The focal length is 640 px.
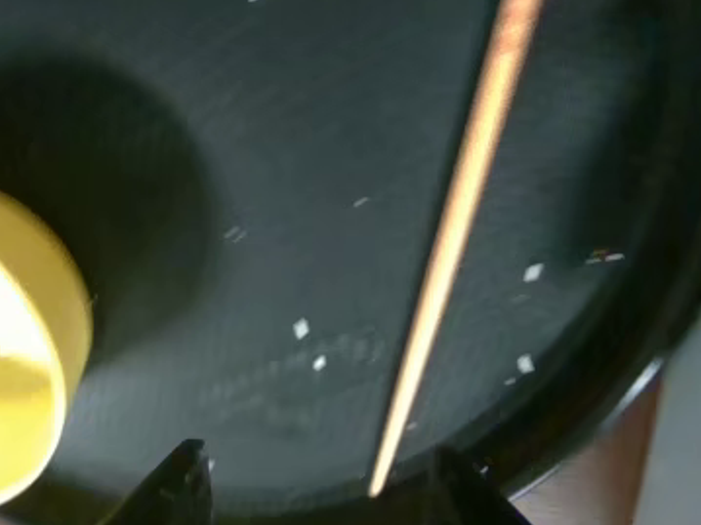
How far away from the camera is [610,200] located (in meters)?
0.203

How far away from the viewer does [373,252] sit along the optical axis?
0.710 feet

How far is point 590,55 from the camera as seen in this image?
187mm

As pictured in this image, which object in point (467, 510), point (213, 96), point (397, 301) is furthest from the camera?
point (397, 301)

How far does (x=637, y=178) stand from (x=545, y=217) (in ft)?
0.095

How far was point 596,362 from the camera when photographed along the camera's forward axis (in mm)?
214

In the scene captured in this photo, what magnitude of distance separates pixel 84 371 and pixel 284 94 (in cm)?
13.8

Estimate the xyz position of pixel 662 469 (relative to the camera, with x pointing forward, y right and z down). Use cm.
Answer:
(22.7, 10.7, 7.1)

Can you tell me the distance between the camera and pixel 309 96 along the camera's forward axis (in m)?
0.198

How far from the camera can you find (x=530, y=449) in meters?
0.227

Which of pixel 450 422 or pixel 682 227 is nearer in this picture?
pixel 682 227

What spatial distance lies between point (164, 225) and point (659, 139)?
0.161 meters

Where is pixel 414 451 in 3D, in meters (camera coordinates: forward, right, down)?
(0.247, 0.024, 0.072)

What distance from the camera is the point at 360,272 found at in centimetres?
22.0

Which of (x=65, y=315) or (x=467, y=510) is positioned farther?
(x=65, y=315)

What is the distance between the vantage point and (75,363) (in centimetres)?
21.1

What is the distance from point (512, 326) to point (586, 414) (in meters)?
0.037

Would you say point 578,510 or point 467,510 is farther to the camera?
point 578,510

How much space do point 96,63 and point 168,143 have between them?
0.113 ft

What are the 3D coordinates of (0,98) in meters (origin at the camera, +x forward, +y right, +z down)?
(0.207, -0.120, -0.056)

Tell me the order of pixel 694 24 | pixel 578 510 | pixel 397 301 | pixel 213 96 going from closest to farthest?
1. pixel 694 24
2. pixel 213 96
3. pixel 397 301
4. pixel 578 510

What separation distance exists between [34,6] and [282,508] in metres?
0.211

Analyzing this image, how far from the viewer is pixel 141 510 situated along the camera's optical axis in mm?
70
